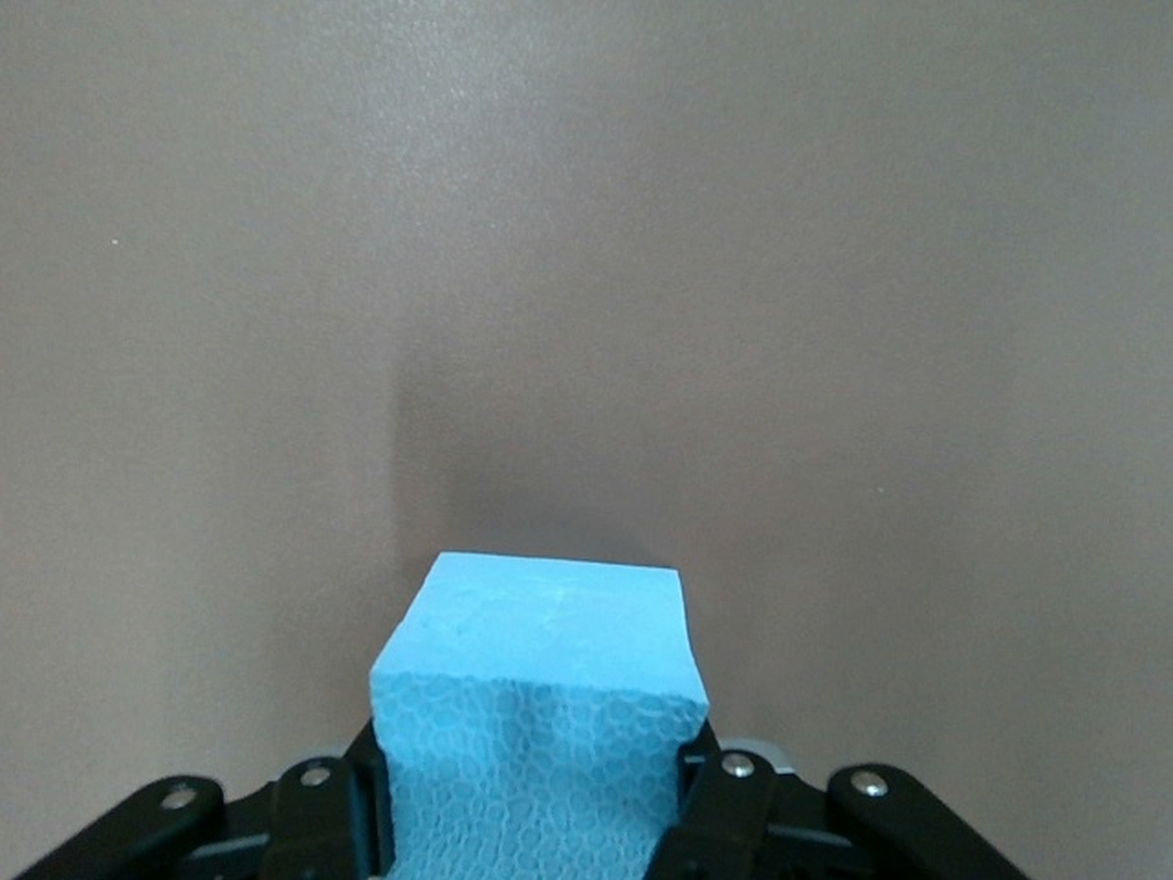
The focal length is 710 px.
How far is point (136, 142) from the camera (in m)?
0.160
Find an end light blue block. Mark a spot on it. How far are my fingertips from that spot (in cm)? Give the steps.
Where the fingertips would meet: pixel (544, 701), depth ~ 16.4 cm
End light blue block: pixel (539, 692), depth ~ 11.8 cm
Ahead = object depth - fingertip depth = 11.8 - 16.4 = -4.6 cm
Right of the fingertips ~ 0.2 cm
Down from the fingertips ~ -1.8 cm
Total distance = sqrt(ahead**2 + right**2 + down**2) = sqrt((-4.6)**2 + 0.2**2 + (-1.8)**2) = 4.9 cm
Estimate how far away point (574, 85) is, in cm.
15.8
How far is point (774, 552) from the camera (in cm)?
17.8
